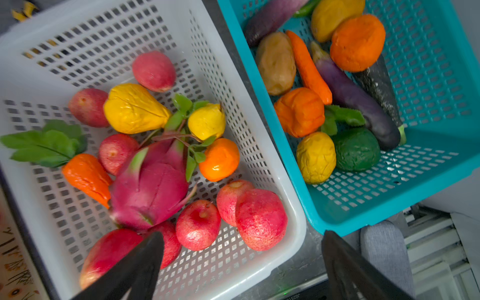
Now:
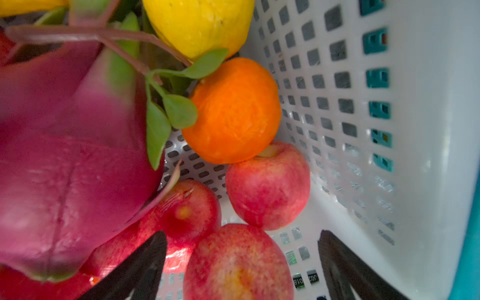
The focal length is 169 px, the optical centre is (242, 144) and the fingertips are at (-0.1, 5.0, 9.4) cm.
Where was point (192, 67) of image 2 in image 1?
[204, 143]
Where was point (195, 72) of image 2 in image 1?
[204, 144]
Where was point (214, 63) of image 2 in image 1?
[211, 140]
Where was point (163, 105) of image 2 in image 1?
[193, 156]
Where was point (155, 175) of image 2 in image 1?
[187, 184]
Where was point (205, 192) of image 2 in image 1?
[214, 206]
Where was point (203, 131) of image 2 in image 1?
[208, 164]
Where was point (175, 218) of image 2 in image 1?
[199, 216]
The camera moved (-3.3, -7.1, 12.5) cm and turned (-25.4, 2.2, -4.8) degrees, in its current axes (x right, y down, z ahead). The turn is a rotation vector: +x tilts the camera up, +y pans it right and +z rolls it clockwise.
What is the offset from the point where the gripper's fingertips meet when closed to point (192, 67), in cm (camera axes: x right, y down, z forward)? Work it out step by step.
Same point in image 1: (204, 143)
Lens distortion: small, but non-square pixels can throw off triangulation
Estimated depth ≈ 8.1 cm
Right of the camera ≈ -2.4 cm
Down from the camera ≈ -3.5 cm
Offset = (right, down, depth) − fingertips = (-2.4, -3.5, 8.1) − (-0.1, 5.0, 9.4) = (-2.3, -8.5, -1.3) cm
Between the fingers? no
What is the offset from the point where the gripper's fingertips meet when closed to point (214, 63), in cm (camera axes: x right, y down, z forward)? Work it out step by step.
Same point in image 1: (211, 140)
Lens distortion: small
Without the rotation = (211, 140) rotated by (25.4, -2.2, 4.8) degrees = (204, 55)
Disparity in x = 204 − 214 = -10 px
Pixels from centre = 204 − 242 = -38 px
Depth = (focal length × move right − pixels from centre × move ahead) ÷ disparity = (169 × (-3.3) − (-38) × 12.5) ÷ (-10) = (-557.7 − (-475)) ÷ (-10) = -82.7 ÷ (-10) = 8.3 cm
Right of the camera ≈ -1.4 cm
Down from the camera ≈ -3.7 cm
Offset = (right, down, depth) − fingertips = (-1.4, -3.7, 8.3) − (-0.1, 5.0, 9.4) = (-1.3, -8.7, -1.1) cm
Between the fingers? no
